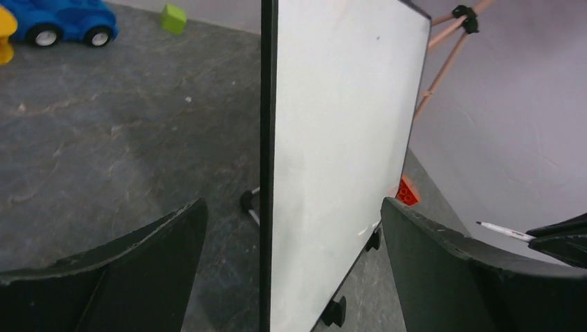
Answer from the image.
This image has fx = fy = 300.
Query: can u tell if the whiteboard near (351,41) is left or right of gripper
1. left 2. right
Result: 2
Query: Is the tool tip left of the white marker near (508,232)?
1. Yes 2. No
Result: 1
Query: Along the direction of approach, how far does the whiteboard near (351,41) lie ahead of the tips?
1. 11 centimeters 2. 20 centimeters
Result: 1
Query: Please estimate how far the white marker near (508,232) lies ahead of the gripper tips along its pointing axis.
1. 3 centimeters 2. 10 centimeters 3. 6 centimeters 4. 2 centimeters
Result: 2
